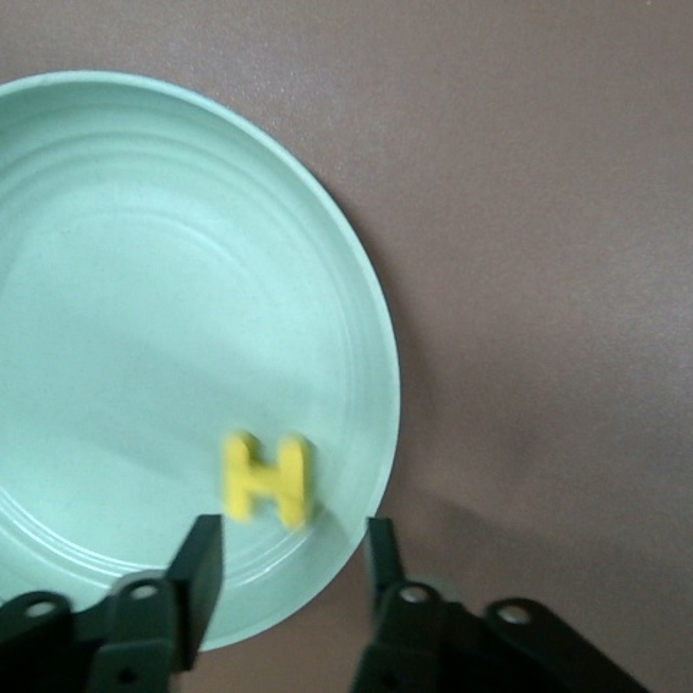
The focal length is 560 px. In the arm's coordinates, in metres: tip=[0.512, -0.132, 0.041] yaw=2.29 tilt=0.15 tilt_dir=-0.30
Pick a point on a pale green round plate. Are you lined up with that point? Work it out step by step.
Pale green round plate: pixel (35, 260)
Spot straight below the gripper: (309, 515)
Offset right in the picture: about -0.102 m
Offset up in the picture: about 0.090 m
Picture right, in the arm's axes = (cos(yaw), sin(yaw)) = (cos(2.29), sin(2.29)) = (-0.659, 0.752)
Picture up, in the arm's axes = (-sin(yaw), cos(yaw)) = (-0.752, -0.659)
Move = offset right * picture right + offset up * picture up = -0.102 * (-0.659, 0.752) + 0.090 * (-0.752, -0.659) = (0.000, -0.136) m
Goal = tip + move = (0.512, -0.132) + (0.000, -0.136) = (0.512, -0.268) m
Length of the move = sqrt(0.000^2 + (-0.136)^2) = 0.136 m
Lined up (within 0.02 m)? 0.136 >= 0.02, so no
